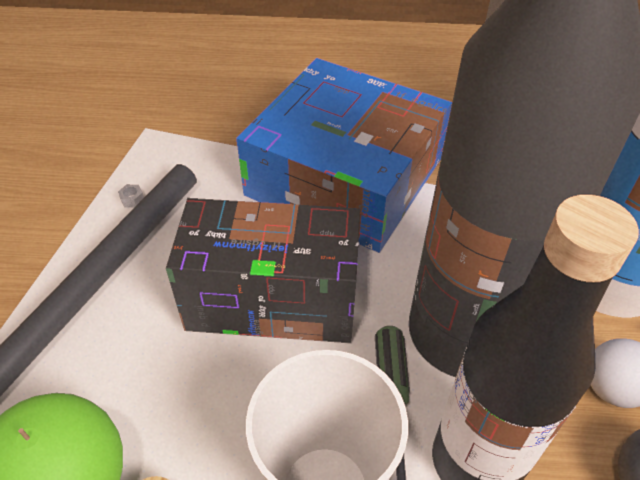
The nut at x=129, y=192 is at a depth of fifty-seven centimetres.
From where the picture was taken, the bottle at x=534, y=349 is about twenty-eight centimetres away.
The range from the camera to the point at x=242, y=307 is forty-four centimetres.
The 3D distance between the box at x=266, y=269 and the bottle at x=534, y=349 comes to nineteen centimetres.
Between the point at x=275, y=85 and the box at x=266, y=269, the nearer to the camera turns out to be the box at x=266, y=269.
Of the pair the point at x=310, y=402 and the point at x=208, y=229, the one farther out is the point at x=208, y=229.
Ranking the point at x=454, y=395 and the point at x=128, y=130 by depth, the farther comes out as the point at x=128, y=130.
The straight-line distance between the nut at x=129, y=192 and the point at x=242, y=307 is nineteen centimetres.
